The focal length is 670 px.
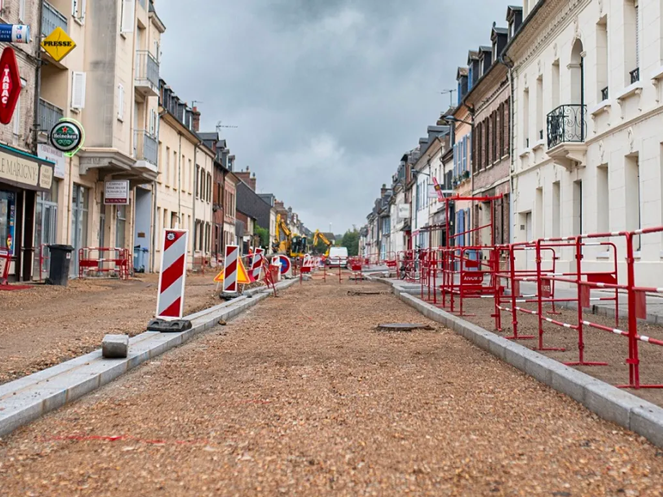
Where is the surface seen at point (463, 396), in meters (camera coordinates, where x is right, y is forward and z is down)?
(1.02, 5.18, 1.15)

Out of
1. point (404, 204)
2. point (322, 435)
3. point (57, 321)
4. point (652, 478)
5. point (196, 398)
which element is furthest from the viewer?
point (404, 204)

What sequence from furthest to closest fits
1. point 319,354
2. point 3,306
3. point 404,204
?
point 404,204
point 3,306
point 319,354

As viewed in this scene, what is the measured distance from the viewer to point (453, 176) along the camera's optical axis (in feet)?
127

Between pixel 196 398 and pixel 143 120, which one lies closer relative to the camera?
pixel 196 398

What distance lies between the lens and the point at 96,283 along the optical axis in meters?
20.9

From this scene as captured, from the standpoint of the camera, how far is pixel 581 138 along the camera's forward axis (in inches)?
722

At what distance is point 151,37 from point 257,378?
27266mm

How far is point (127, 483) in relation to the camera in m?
3.27

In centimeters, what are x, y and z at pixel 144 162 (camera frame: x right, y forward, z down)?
(-739, 2647, -339)

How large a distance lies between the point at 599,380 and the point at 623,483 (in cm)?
195

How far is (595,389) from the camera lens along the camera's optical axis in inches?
187

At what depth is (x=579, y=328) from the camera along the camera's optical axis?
6175mm

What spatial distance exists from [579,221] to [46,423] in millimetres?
17527

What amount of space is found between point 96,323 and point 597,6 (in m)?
14.6

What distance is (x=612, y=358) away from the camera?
663cm

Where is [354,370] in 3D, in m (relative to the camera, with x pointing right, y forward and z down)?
(0.22, 6.36, 1.16)

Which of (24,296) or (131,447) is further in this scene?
(24,296)

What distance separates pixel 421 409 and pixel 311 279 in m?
27.9

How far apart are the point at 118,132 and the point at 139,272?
314 inches

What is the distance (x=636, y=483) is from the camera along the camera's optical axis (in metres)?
3.26

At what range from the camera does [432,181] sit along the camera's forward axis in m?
43.8

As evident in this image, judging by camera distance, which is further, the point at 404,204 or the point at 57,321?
the point at 404,204
